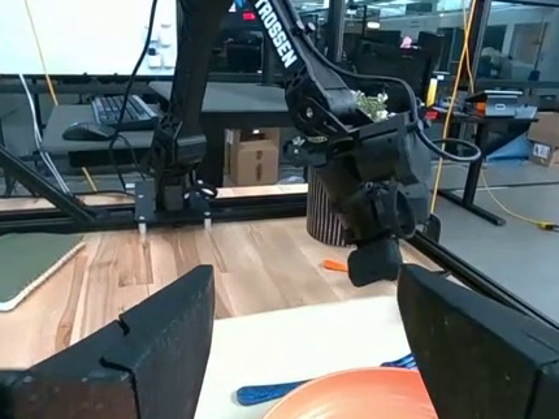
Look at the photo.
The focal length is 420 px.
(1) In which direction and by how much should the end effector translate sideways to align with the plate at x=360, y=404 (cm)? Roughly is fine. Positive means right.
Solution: +7
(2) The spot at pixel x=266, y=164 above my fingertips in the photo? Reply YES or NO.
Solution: YES
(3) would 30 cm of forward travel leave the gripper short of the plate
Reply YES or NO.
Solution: NO
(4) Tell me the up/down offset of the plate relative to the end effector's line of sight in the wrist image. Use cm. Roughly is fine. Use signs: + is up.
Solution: -24
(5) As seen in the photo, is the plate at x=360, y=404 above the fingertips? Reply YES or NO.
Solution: NO
